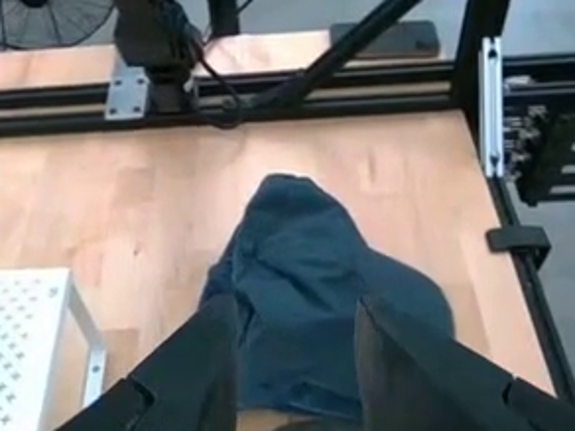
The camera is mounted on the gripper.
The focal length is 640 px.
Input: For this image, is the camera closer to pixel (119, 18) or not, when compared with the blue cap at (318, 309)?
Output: No.
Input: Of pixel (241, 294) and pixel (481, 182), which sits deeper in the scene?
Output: Pixel (481, 182).
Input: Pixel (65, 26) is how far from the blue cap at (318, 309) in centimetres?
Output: ~186.2 centimetres.
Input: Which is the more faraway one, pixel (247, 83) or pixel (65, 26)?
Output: Pixel (65, 26).
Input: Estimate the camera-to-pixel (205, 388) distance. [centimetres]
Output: ~7.1 centimetres.
